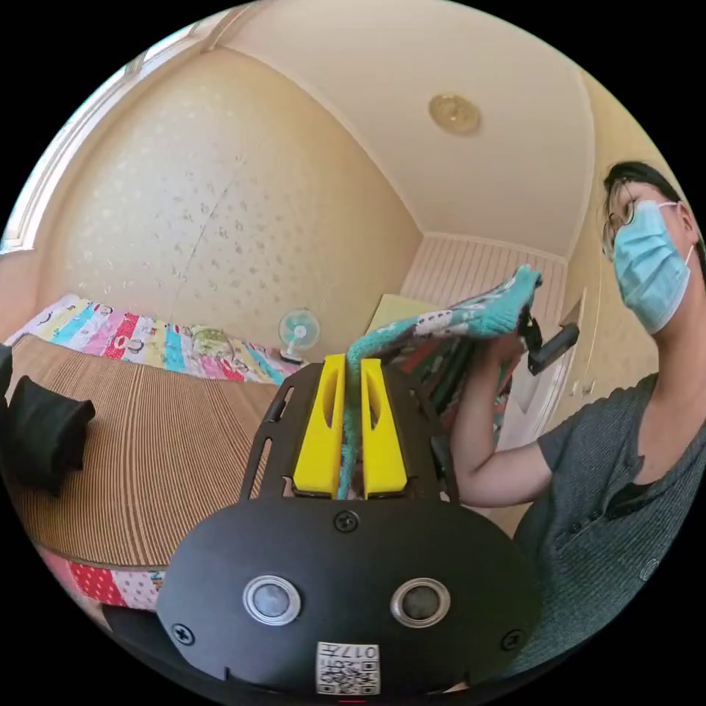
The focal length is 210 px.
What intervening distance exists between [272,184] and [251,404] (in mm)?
2127

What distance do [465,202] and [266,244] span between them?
8.976 feet

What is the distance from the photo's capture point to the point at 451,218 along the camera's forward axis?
2.706 meters

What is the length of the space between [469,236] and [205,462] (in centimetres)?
425.7

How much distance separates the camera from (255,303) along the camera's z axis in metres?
2.025

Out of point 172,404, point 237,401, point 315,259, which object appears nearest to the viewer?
point 172,404

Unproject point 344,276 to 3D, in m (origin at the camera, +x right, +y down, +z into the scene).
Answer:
(-0.162, -1.129, 2.643)

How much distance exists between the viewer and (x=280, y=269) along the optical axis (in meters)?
2.061

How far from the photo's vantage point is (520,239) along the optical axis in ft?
7.504

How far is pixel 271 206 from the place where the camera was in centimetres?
167.7

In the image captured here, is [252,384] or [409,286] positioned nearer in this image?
[252,384]

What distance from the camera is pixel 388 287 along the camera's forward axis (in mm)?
3325

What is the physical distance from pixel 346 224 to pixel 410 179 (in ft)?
4.024

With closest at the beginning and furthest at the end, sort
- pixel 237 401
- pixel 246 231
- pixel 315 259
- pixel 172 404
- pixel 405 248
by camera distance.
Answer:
pixel 172 404, pixel 237 401, pixel 246 231, pixel 315 259, pixel 405 248

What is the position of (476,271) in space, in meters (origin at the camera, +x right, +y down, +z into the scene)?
(1.980, -1.474, 2.895)

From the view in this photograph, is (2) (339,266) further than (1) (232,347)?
Yes

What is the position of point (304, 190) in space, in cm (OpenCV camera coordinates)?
(-57.4, -188.1, 180.5)

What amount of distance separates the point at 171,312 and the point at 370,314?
268.3cm

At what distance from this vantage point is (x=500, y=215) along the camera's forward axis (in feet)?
6.797

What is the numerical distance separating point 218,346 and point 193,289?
657 mm

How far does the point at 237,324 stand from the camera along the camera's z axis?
1.972 metres

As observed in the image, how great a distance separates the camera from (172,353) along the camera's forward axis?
1.091m

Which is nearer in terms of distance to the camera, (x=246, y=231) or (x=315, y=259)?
(x=246, y=231)
